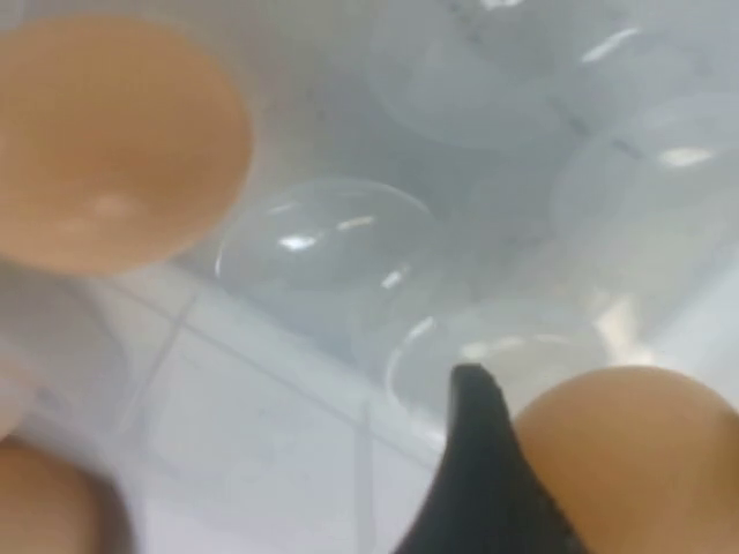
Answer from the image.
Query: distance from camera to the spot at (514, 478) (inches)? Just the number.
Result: 3.1
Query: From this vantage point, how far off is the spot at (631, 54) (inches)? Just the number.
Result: 5.5
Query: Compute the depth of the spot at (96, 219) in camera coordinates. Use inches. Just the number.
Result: 4.8
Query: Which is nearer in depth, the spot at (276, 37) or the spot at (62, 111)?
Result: spot at (62, 111)
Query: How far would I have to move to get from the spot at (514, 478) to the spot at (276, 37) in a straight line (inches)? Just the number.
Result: 3.8
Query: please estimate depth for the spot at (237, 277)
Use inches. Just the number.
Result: 6.4
